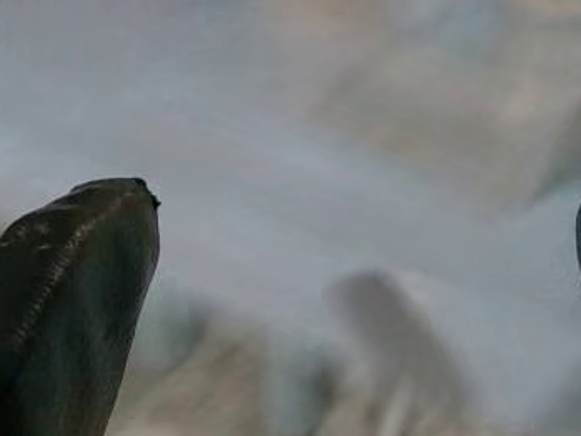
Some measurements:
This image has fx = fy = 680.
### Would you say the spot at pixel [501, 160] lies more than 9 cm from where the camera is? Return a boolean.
true

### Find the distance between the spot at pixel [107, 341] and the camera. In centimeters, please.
8.3 cm.

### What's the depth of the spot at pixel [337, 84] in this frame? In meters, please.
0.252 m from the camera.

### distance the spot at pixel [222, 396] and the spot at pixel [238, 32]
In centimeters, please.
Around 78.4 cm.

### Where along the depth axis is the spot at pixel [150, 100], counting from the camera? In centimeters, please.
Depth: 24.5 cm.

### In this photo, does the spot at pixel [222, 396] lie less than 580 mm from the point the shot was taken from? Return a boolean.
false

